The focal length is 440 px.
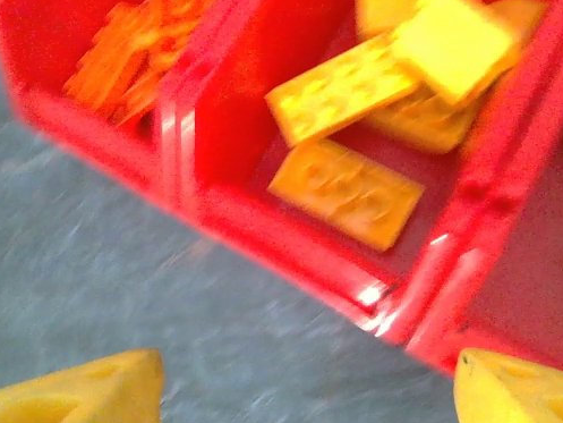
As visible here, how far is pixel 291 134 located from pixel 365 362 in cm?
11.4

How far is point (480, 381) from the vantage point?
0.079 meters

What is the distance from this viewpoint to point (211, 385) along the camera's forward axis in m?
0.226

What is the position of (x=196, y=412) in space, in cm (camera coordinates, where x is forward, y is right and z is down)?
(22.5, -4.2, 10.0)

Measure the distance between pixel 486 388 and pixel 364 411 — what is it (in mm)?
142

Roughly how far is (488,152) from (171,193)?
138 millimetres

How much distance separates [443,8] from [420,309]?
120 mm

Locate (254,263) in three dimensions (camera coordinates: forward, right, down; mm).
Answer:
(236, -14, 27)

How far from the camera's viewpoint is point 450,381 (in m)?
0.199

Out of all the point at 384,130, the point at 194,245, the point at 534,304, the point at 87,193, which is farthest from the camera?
the point at 87,193

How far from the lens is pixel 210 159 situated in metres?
0.205

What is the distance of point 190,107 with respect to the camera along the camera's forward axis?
17.7 centimetres

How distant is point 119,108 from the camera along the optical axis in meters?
0.254

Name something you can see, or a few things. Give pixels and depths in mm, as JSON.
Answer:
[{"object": "yellow legos", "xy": [394, 83], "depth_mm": 201}]

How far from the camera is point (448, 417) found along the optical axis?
196 mm

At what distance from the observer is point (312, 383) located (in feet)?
0.703

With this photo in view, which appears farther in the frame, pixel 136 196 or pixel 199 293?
pixel 136 196
